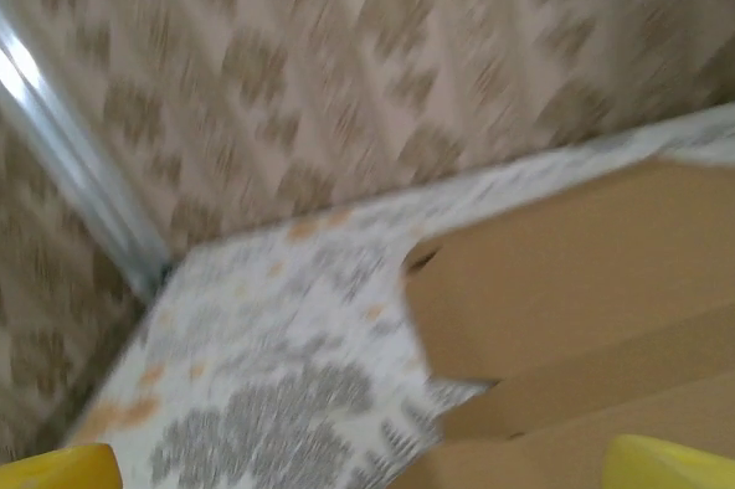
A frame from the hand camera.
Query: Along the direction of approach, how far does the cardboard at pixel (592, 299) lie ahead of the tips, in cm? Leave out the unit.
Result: 19
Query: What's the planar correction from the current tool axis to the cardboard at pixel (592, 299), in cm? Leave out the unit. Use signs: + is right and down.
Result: [14, 6]
